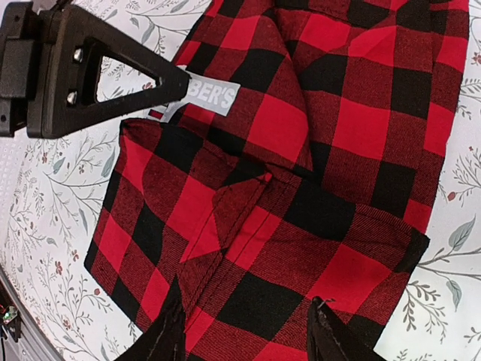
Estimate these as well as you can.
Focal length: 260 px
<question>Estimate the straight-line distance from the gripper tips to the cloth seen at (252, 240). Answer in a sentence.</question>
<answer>From the fingertips, the distance to the cloth seen at (252, 240) comes to 64 millimetres.</answer>
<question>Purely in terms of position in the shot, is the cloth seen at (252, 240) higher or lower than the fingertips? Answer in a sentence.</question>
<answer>The cloth seen at (252, 240) is higher in the shot.</answer>
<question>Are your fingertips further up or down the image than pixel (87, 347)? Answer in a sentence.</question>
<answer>The fingertips are further up in the image.</answer>
